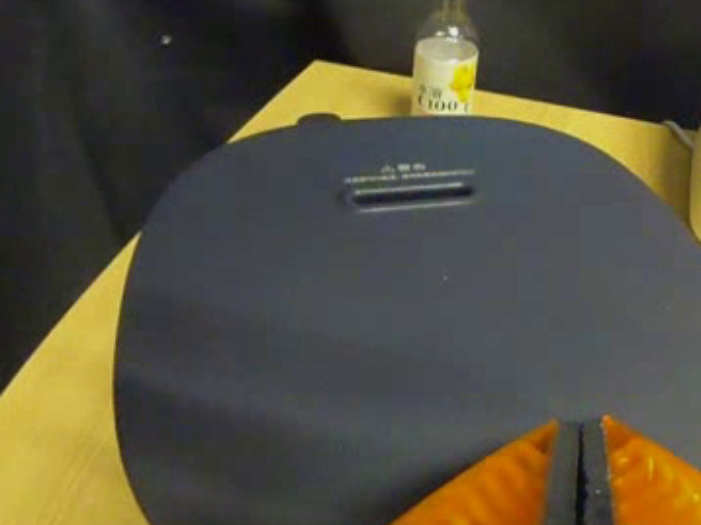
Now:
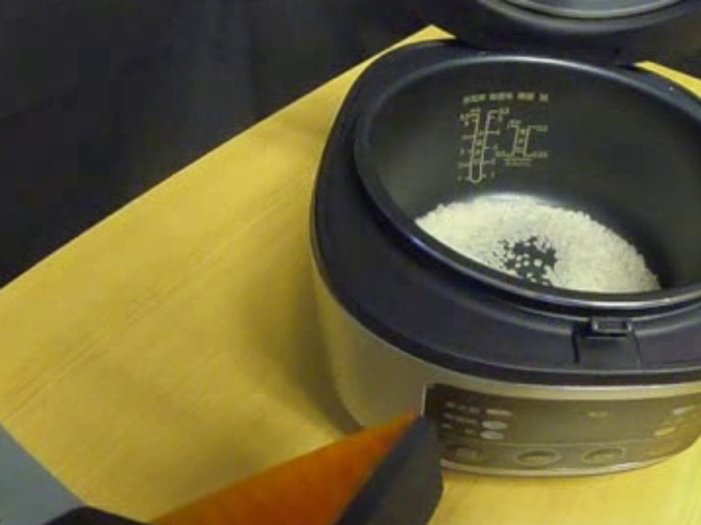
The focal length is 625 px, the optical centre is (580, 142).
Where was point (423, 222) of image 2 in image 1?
hidden
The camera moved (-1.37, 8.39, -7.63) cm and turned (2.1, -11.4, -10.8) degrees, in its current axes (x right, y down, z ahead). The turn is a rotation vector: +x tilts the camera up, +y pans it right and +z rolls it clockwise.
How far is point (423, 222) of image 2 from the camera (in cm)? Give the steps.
In image 1: hidden, so can't triangulate
Estimated depth ~ 35.6 cm
